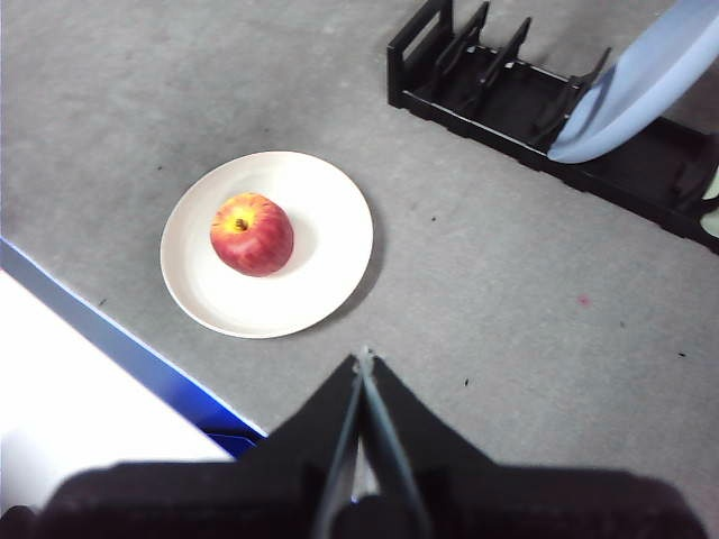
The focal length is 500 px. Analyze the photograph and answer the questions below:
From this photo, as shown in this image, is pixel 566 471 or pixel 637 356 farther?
pixel 637 356

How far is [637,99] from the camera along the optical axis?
373 millimetres

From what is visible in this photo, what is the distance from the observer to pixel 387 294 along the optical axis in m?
0.478

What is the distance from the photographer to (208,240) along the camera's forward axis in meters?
0.502

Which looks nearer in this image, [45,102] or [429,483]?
[429,483]

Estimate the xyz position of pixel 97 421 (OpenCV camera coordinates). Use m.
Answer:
(-0.233, 0.132, 0.437)

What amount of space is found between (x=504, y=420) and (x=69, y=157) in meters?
0.525

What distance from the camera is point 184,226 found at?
0.496 metres

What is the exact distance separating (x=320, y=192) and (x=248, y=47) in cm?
23.9

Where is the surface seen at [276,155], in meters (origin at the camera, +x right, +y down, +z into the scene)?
(-0.095, -0.116, 0.524)

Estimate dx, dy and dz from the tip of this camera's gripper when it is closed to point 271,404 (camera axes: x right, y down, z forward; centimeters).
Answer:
(-8.4, 9.3, 30.4)

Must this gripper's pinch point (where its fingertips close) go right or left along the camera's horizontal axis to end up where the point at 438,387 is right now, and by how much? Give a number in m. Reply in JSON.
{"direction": "right", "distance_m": 0.061}

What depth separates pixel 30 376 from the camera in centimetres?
45.6

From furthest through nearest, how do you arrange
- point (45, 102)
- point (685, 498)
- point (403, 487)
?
point (45, 102), point (685, 498), point (403, 487)

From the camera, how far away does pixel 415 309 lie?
0.470 meters

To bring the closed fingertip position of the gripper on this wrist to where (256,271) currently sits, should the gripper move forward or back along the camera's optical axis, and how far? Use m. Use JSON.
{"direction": "forward", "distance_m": 0.317}

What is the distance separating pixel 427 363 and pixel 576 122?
0.261 m

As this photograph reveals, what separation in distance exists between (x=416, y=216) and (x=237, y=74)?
0.284 m

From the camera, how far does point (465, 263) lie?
48.7 cm

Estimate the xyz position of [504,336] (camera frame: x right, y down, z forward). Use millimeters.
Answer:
(122, 61, 454)

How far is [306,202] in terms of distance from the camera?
20.42 inches

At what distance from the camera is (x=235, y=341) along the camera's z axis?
18.26 inches

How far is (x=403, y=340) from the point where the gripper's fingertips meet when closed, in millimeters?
328

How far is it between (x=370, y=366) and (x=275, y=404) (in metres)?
0.342

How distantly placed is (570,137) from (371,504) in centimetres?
45.7

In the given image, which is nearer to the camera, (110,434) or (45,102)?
(110,434)

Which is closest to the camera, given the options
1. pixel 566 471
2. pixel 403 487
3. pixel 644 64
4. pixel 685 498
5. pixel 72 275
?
pixel 566 471
